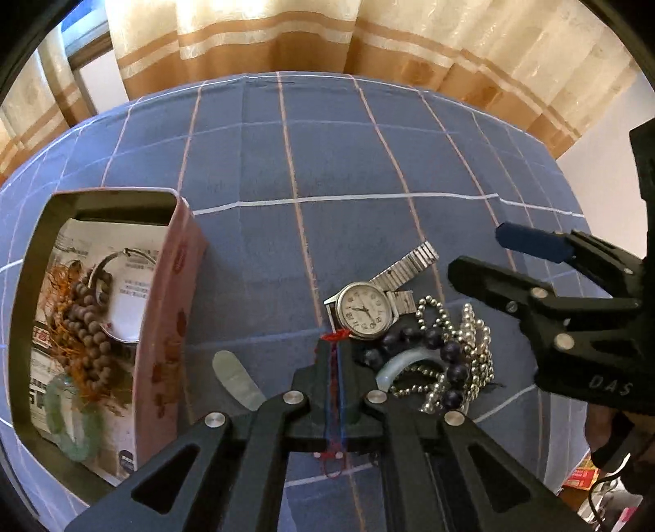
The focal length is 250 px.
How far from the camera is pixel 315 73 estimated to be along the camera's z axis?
0.736ft

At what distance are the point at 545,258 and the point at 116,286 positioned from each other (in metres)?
0.292

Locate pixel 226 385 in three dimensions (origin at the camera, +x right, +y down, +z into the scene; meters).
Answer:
(-0.057, 0.057, 0.123)

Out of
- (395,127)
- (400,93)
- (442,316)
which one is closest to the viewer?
(442,316)

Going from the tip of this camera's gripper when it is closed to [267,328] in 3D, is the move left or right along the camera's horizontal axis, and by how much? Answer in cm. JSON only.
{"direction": "left", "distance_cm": 3.6}

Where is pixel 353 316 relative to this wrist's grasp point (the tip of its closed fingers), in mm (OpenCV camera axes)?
(14, -15, 12)

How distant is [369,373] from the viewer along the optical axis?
98 millimetres

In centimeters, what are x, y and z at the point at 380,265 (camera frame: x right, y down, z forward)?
(3.4, -1.1, 16.6)

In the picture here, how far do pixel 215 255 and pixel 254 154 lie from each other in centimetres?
9.0

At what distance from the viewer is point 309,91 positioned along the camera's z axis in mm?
211

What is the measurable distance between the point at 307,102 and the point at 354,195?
125 millimetres

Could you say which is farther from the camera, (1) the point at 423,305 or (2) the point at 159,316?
(1) the point at 423,305

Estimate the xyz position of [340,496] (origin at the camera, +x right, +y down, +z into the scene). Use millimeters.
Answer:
(6, 134, 114)

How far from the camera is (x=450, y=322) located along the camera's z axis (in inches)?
6.03

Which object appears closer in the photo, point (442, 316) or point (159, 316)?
point (159, 316)

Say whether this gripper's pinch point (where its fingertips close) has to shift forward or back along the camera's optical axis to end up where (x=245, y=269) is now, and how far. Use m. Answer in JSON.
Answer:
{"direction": "forward", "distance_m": 0.019}

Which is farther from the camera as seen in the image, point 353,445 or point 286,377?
point 286,377

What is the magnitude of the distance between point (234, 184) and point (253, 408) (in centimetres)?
15.2

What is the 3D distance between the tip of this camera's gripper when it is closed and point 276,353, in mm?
32

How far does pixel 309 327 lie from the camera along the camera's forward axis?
0.146 meters

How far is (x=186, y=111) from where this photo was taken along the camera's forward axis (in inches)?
7.03

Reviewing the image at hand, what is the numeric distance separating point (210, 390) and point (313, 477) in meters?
0.081

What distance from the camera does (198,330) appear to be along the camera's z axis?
0.134m

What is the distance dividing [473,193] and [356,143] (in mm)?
122

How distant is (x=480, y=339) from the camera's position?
141 millimetres

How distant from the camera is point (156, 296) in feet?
0.314

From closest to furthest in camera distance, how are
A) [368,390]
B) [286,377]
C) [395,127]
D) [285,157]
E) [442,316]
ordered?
[368,390] < [286,377] < [442,316] < [285,157] < [395,127]
